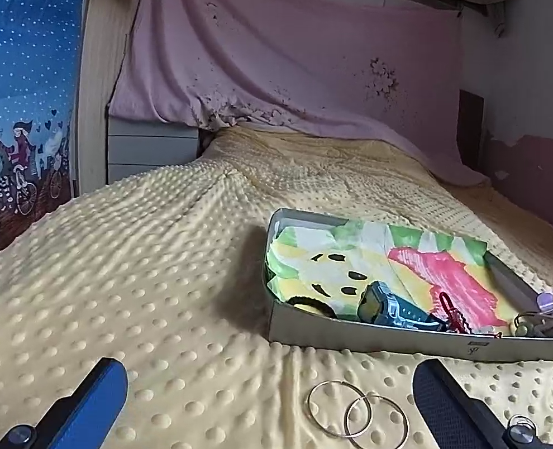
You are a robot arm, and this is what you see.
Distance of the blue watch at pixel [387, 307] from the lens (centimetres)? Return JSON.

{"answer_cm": 25.0}

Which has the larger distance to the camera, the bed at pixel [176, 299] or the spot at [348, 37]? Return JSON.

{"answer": "spot at [348, 37]"}

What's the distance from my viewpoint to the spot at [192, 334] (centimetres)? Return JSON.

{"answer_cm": 23.7}

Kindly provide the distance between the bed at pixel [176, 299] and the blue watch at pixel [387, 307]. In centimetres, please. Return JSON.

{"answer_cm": 17.1}

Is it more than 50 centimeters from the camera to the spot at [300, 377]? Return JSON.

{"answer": false}

